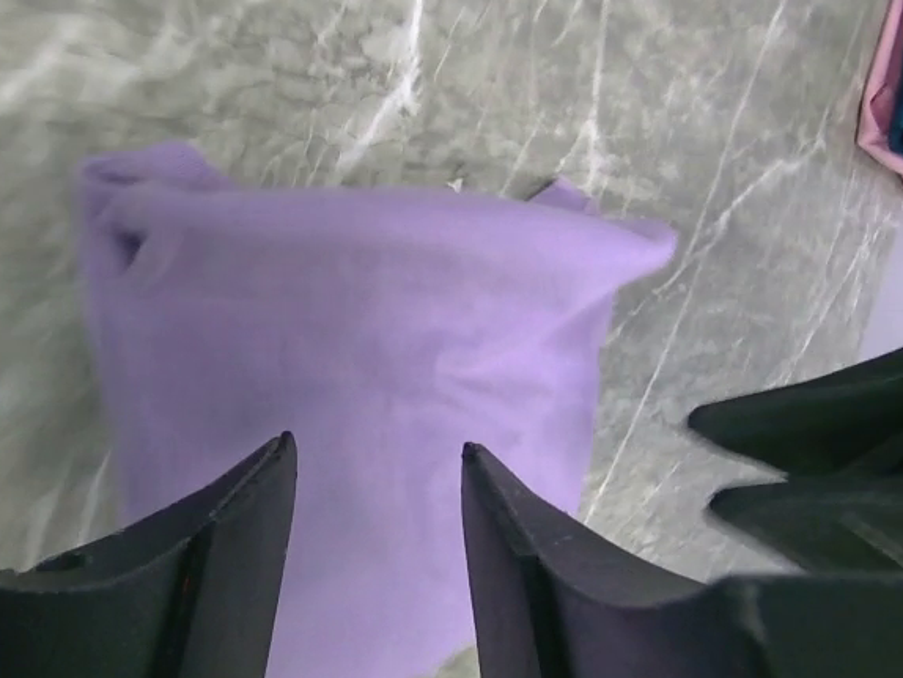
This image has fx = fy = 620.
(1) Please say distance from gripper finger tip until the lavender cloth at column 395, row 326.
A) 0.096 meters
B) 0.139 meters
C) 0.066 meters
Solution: A
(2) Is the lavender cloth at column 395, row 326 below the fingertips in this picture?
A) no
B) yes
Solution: A
